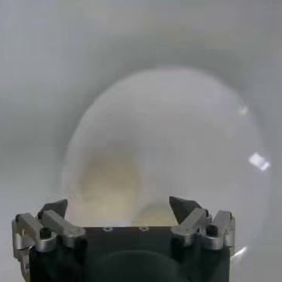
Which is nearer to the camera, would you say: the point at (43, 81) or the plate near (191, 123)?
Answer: The point at (43, 81)
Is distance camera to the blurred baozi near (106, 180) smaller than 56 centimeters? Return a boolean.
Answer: True
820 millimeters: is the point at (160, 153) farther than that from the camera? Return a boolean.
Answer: False
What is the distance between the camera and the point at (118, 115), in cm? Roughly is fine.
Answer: Around 33 centimeters
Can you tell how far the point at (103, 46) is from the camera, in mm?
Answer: Around 345 millimeters
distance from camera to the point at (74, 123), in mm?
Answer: Around 330 millimeters
